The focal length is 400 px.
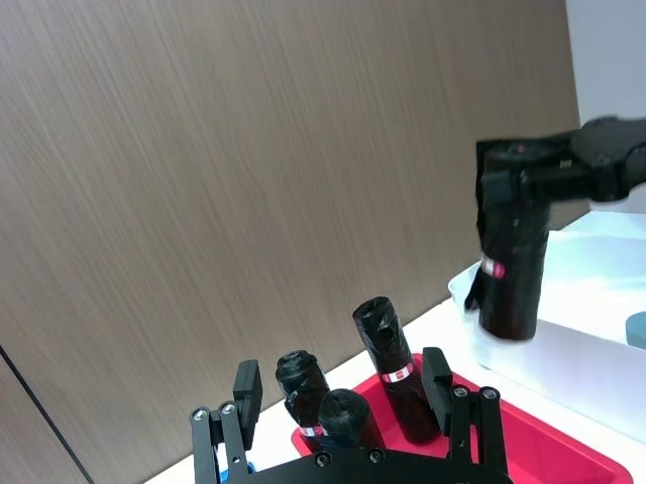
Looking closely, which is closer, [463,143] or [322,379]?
[322,379]

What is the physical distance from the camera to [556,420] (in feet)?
1.350

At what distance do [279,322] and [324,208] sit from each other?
0.579ft

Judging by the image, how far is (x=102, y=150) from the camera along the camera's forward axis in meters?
0.449

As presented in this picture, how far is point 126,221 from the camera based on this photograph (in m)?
0.469

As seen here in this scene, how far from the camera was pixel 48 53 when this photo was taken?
41.8cm

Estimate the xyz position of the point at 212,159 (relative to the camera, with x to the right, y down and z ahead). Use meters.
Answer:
(-0.142, -0.098, 0.502)

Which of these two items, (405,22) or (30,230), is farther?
(405,22)

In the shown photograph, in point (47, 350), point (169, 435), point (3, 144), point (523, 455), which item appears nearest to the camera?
point (523, 455)

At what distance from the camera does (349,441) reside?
276mm

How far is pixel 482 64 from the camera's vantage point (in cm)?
67.0

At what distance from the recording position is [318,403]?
1.202 feet

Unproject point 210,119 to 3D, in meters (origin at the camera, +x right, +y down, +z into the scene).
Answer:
(-0.143, -0.147, 0.495)

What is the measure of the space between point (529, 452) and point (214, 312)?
384mm

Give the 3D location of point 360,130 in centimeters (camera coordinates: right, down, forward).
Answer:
(5.3, -15.8, 58.8)

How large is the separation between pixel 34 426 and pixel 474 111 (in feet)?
2.503

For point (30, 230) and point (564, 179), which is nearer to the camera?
point (564, 179)

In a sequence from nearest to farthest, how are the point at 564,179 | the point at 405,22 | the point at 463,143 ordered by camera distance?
the point at 564,179, the point at 405,22, the point at 463,143

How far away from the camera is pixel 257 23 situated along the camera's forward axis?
50.5 cm

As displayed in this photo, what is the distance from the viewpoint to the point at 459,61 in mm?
649

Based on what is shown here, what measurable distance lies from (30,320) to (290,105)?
1.320 feet

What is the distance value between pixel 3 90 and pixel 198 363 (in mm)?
378

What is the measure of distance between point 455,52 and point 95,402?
28.38 inches
